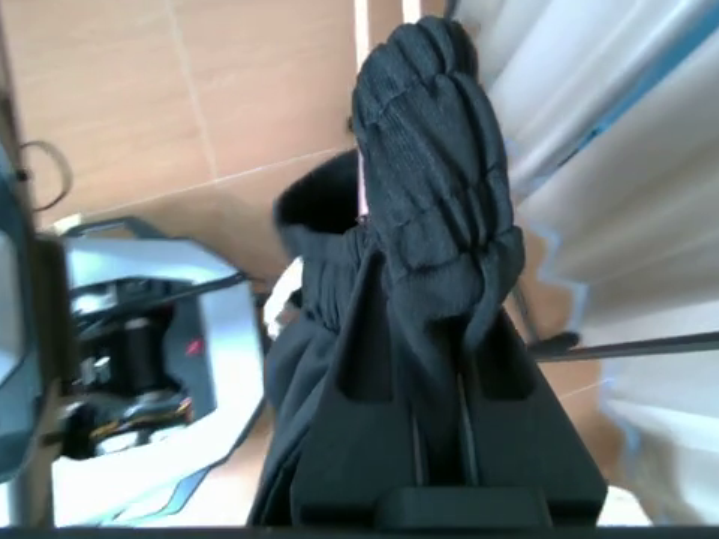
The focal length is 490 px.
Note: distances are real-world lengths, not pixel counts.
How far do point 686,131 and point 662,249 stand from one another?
0.905 feet

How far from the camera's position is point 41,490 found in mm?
337

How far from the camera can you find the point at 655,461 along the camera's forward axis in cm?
116.3

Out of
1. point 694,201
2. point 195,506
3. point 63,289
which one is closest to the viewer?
point 63,289

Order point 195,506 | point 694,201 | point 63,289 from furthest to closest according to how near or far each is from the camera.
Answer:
1. point 195,506
2. point 694,201
3. point 63,289

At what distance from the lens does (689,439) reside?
102.8 centimetres

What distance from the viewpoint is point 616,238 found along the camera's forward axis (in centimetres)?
107.7

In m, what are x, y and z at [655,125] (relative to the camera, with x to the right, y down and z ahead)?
(0.527, -0.258, 0.825)

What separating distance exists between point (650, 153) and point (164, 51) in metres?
1.19

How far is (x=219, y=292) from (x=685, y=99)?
88.7 cm

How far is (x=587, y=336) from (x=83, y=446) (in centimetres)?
115.8

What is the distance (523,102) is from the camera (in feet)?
3.88

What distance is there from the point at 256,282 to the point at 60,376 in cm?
58.3

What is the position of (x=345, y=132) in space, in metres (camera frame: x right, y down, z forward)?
(-0.037, -0.362, 1.271)

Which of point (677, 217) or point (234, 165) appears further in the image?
point (234, 165)

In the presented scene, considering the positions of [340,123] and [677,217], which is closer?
[677,217]

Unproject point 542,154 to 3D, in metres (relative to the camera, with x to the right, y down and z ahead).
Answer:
(0.461, -0.288, 1.184)

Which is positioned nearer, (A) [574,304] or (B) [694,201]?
(B) [694,201]

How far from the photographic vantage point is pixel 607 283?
1.18 meters

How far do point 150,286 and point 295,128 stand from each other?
1.838ft

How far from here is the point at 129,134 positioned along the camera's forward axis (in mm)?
1232

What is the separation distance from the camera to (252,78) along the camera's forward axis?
1.28 metres

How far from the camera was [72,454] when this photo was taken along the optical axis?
2.928 feet
